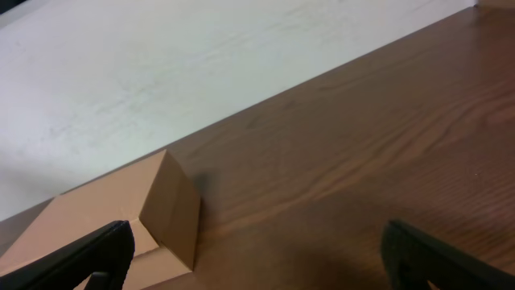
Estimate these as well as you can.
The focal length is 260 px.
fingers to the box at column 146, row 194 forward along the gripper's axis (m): 0.164
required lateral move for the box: left
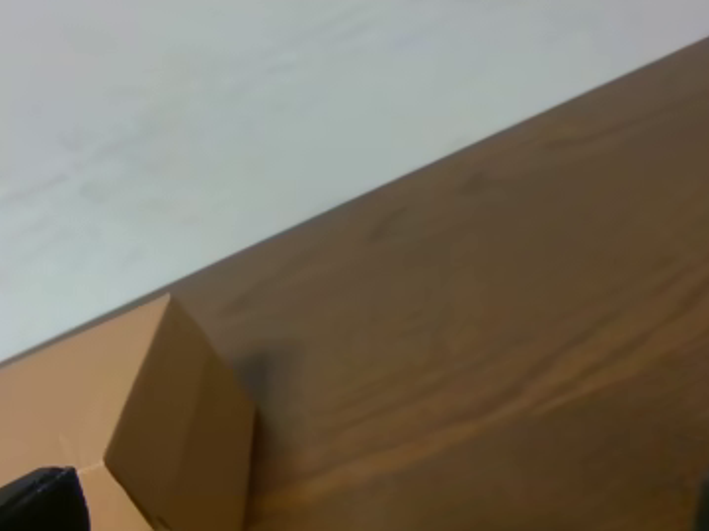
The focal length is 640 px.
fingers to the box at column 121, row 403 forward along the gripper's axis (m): 0.164
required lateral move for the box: left
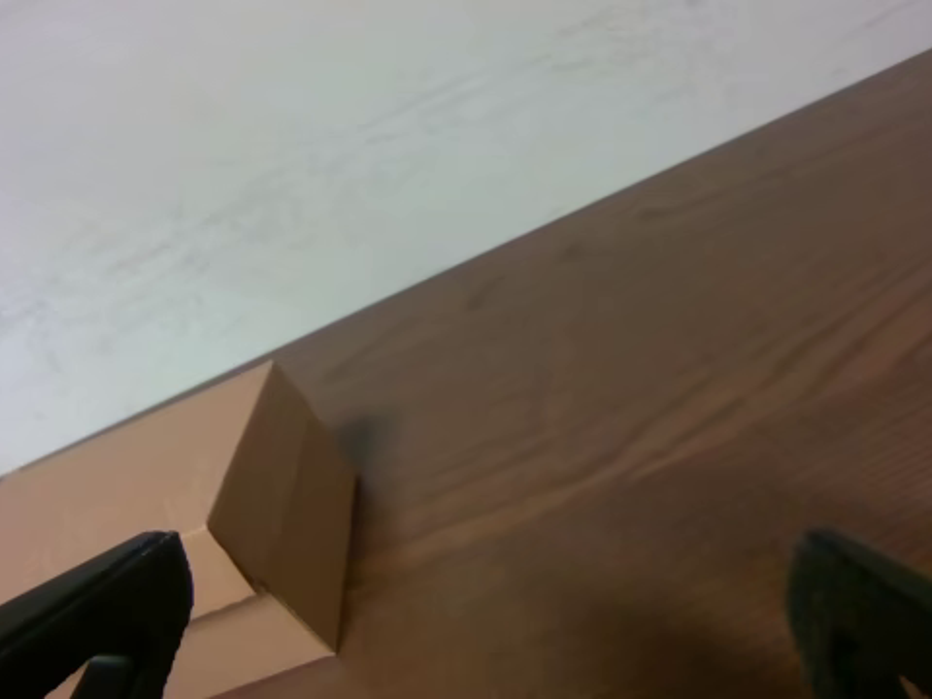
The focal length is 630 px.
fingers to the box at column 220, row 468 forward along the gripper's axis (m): 0.165
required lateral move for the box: left
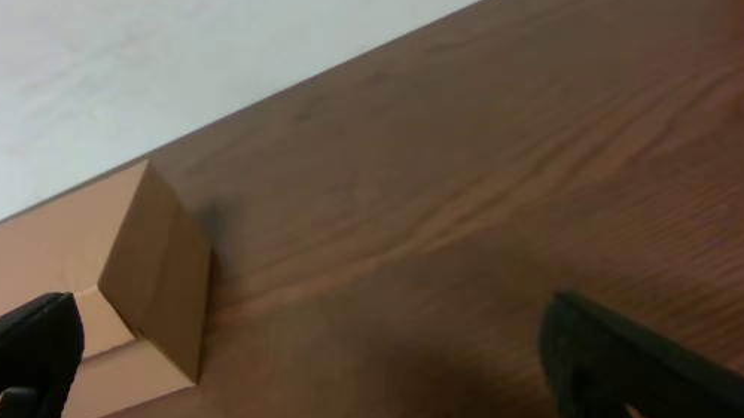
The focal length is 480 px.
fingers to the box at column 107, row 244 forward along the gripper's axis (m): 0.164
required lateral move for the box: left
